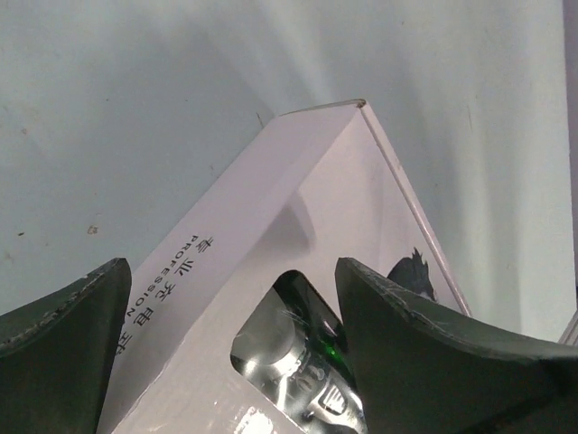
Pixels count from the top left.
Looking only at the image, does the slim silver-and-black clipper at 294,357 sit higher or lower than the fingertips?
Lower
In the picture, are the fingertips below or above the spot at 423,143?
Below
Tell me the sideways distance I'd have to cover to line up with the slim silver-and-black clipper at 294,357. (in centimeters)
Right: 2.3 cm
